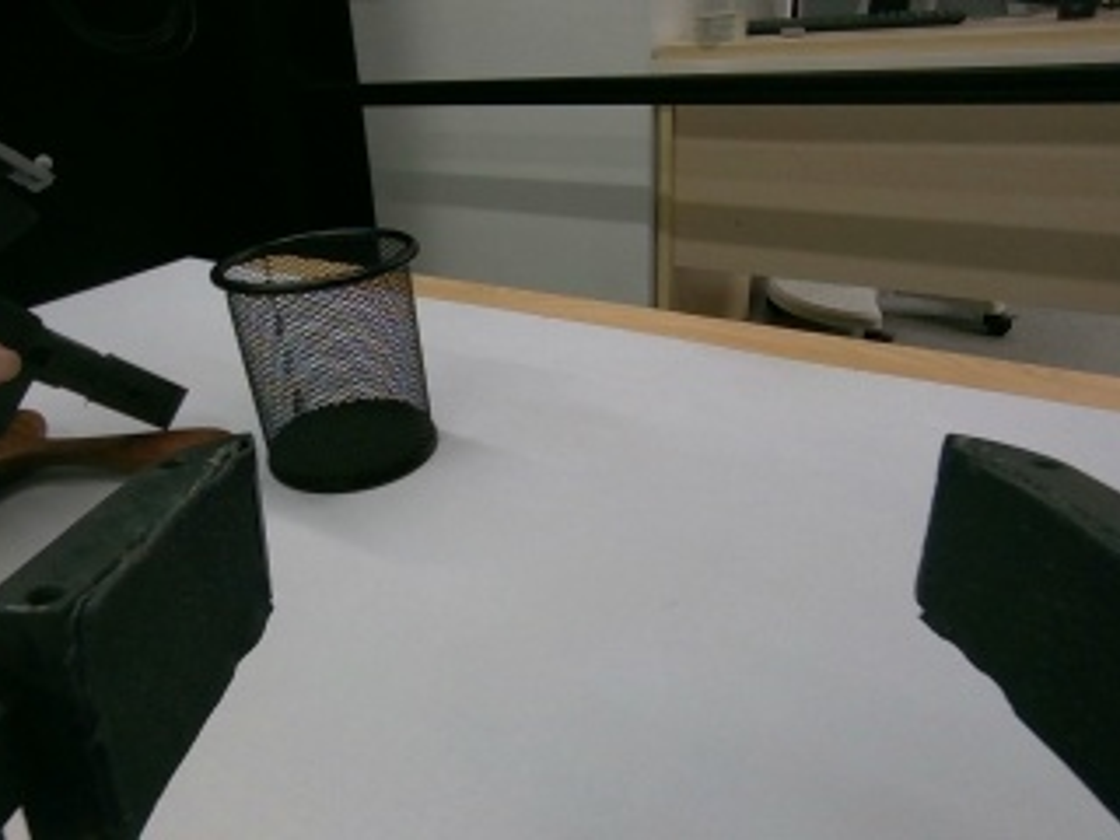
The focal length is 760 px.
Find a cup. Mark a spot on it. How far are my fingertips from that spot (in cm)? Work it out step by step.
Where the fingertips would meet: at (583, 463), depth ≈ 11.2 cm
Cup: at (320, 299), depth ≈ 30.0 cm
Forward = object depth − fingertip depth = 30.0 − 11.2 = 18.8 cm
Right of the fingertips ≈ -8.9 cm
Down from the fingertips ≈ -5.4 cm
Straight-line distance = √(forward² + right² + down²) = √(18.8² + (-8.9)² + (-5.4)²) = 21.5 cm
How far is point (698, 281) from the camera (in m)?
1.702
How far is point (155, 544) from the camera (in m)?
0.072
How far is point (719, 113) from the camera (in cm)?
138.8
